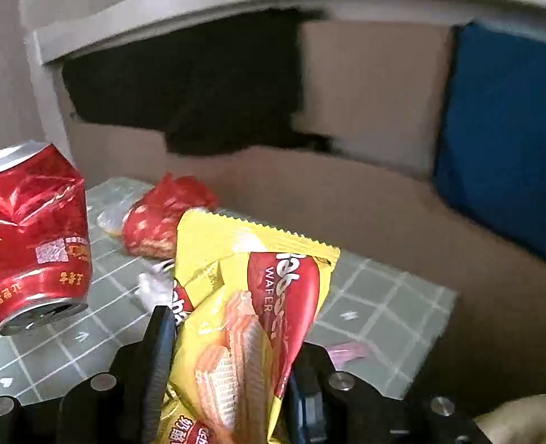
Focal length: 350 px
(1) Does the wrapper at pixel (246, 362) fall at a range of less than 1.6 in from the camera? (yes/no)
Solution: no
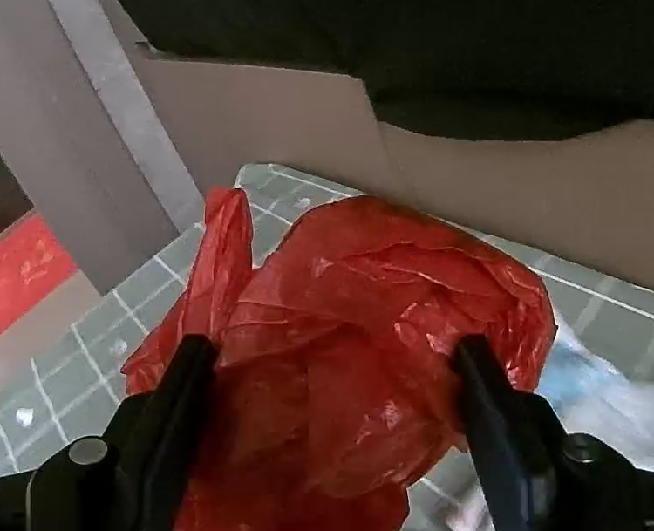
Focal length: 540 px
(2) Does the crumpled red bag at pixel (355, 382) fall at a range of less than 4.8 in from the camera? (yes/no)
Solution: yes
